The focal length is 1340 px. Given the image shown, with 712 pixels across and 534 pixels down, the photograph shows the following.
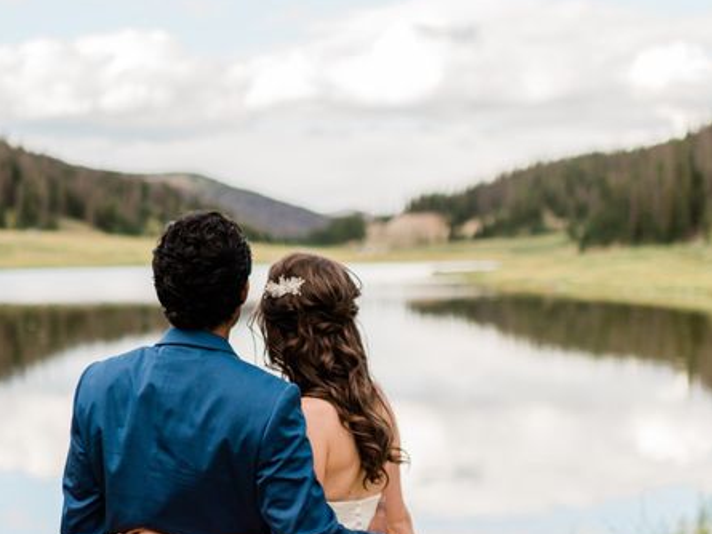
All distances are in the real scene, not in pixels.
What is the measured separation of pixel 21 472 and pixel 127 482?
1516cm

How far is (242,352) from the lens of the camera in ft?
111

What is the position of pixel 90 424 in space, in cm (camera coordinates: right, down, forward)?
(-86, 51, 428)

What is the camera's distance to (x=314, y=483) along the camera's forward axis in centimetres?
416

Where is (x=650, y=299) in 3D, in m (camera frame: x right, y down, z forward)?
(13.86, 1.52, 65.05)

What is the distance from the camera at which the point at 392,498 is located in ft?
15.7

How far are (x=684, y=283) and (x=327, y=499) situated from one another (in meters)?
73.3

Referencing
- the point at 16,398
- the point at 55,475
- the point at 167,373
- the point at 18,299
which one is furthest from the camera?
the point at 18,299

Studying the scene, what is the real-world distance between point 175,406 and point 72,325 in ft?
137

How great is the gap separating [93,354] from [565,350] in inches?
514

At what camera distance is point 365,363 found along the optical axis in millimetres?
4659

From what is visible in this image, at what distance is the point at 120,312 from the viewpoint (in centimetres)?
5276

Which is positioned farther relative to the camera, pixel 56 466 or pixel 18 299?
pixel 18 299

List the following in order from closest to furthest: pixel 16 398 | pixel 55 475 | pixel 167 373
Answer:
1. pixel 167 373
2. pixel 55 475
3. pixel 16 398

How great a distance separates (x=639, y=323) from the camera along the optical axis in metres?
48.5

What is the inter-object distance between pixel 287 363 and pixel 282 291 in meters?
0.25

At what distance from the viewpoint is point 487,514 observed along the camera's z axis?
16.4m

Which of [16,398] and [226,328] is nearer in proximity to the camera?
[226,328]

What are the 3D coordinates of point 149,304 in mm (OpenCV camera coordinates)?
(-9160, 1686, 58897)

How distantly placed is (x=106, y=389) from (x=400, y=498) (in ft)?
4.03

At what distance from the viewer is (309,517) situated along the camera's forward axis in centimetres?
413

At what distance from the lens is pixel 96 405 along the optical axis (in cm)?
424

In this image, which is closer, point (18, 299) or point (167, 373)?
point (167, 373)
